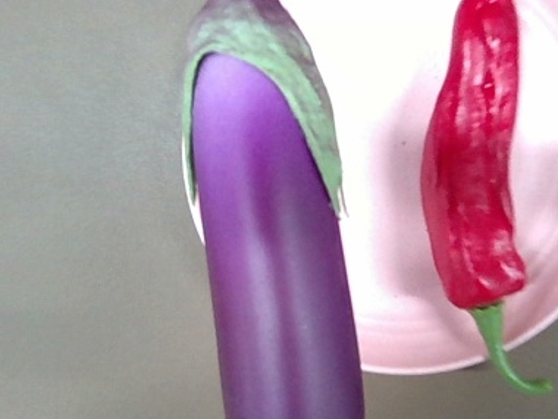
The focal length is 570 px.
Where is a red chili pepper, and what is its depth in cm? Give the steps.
Pixel: (467, 147)
Endpoints: (460, 3), (492, 361)
Apparent size = √((492 − 460)² + (361 − 3)²) = 359 px
True size ≈ 15.5 cm
Distance = focal length × true size ÷ apparent size = 570 × 15.5 ÷ 359 = 24.6 cm
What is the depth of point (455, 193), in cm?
23.8
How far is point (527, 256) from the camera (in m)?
0.269
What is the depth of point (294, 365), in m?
0.135
